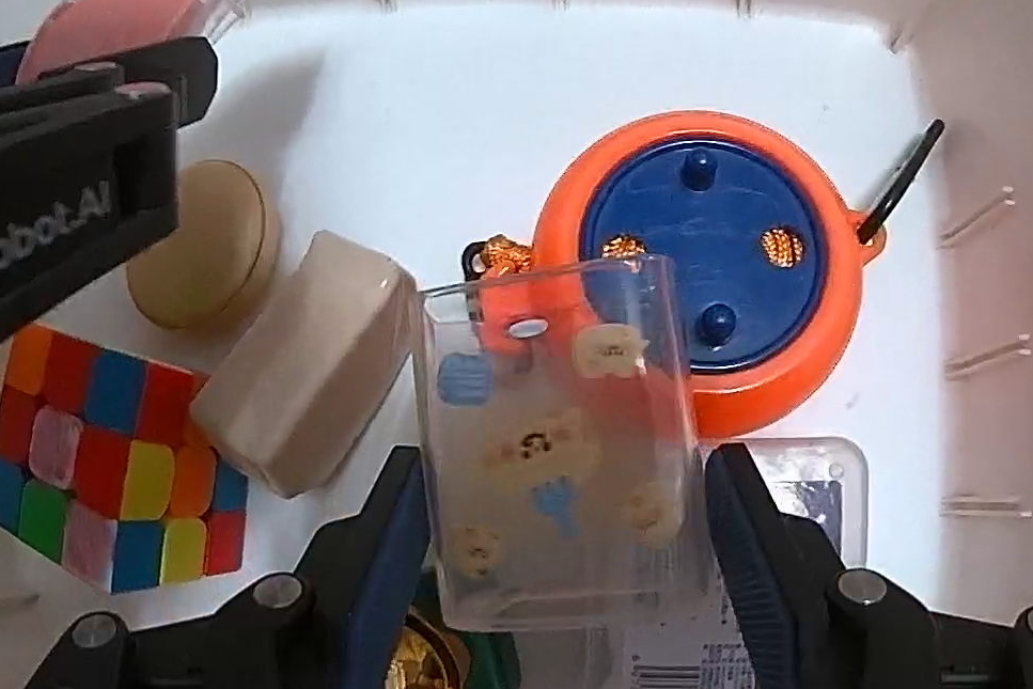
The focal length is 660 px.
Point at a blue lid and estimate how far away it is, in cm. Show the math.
Pixel: (701, 204)
Edges: (629, 159), (799, 331)
Apparent span = sqrt((799 - 629)^2 + (331 - 159)^2) = 242 px
Real span ≈ 5.1 cm
Distance from the camera = focal length * real span / apparent span = 660 * 5.1 / 242 = 13.9 cm
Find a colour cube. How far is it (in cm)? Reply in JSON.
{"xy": [102, 473], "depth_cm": 11.0}
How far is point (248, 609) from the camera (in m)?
0.066
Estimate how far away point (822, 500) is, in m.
0.120
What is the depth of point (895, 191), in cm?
14.5
